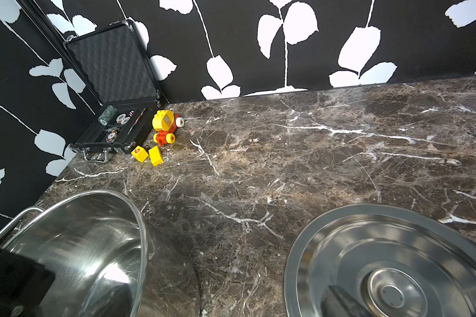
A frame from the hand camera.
From the tips of the fingers, how far forward along the approach axis is the round steel lid?
(A) 14.7 centimeters (B) 10.2 centimeters (C) 7.1 centimeters
(B) 10.2 centimeters
